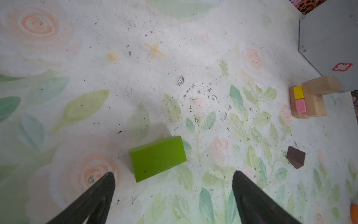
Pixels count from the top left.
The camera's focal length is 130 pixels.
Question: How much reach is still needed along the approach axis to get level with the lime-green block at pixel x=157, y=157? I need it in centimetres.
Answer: about 4.1 centimetres

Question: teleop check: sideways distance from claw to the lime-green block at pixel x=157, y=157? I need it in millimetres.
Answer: left 17 millimetres

